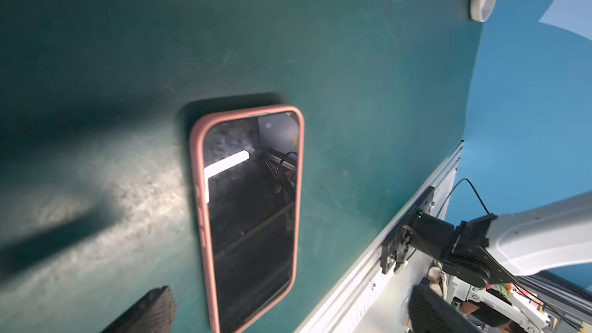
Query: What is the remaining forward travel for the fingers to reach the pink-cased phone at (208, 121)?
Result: 0.054m
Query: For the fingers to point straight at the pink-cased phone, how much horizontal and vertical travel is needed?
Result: Left 0.043m, then up 0.043m
